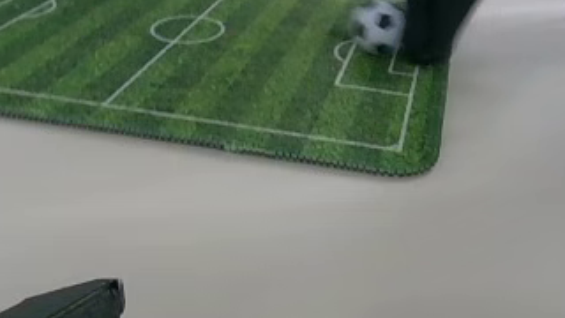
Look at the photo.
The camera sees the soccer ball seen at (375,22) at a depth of 29.5 cm.
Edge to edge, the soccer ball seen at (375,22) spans 2.3 cm.
